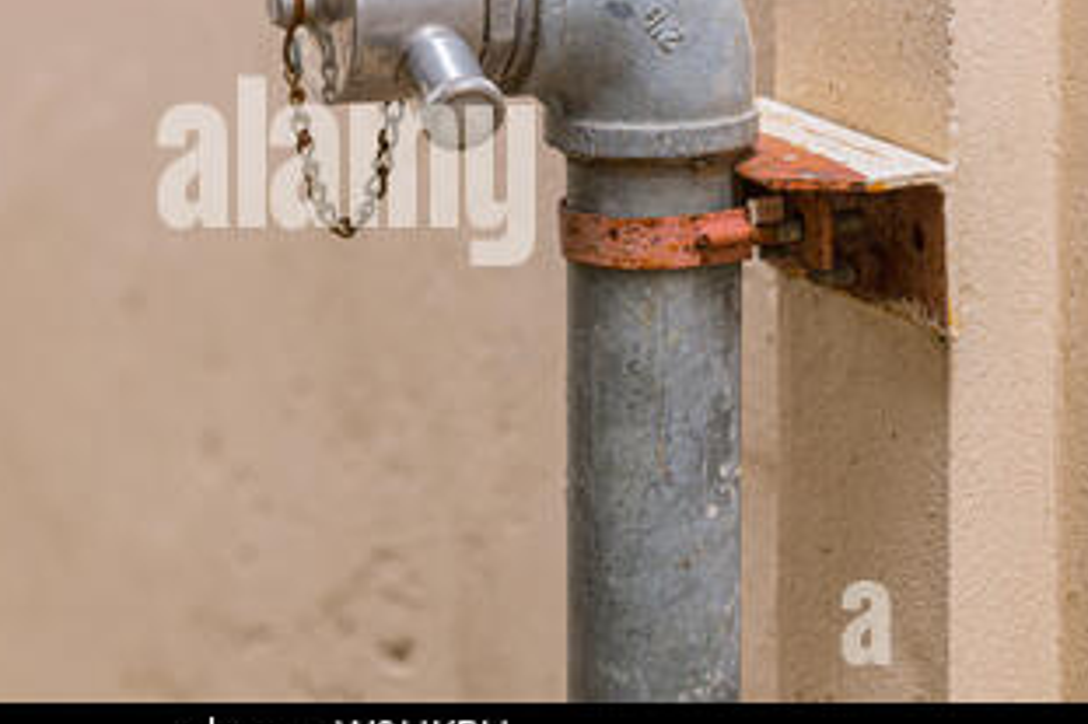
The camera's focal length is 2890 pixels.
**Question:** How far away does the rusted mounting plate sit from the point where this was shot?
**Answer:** 4 feet

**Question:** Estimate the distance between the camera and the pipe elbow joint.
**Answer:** 4 feet

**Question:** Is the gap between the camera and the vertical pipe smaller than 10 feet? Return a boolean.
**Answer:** true

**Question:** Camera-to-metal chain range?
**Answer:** 4 feet

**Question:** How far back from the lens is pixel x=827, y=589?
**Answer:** 4 feet

